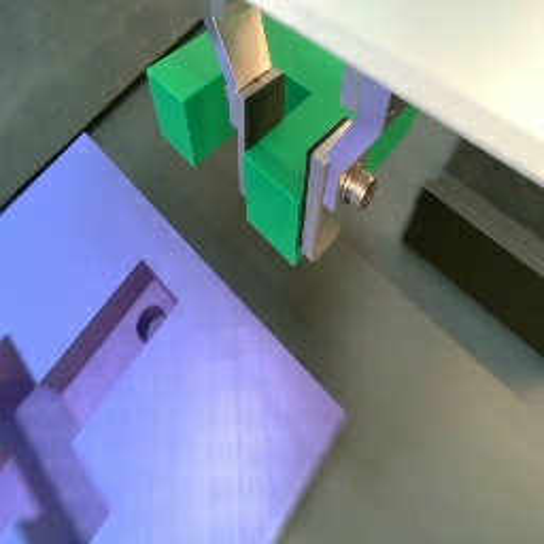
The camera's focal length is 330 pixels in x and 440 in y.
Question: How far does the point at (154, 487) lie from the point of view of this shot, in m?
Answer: 0.156

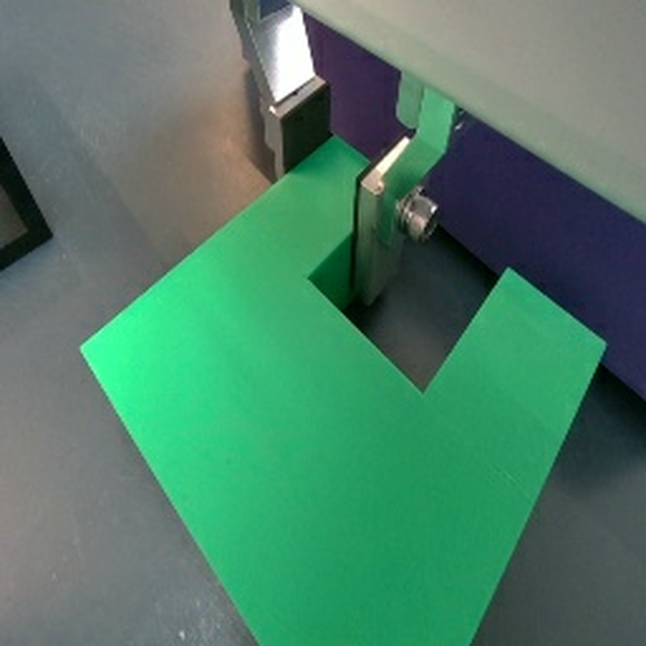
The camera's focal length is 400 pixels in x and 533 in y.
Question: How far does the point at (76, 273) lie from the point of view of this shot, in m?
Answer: 0.153

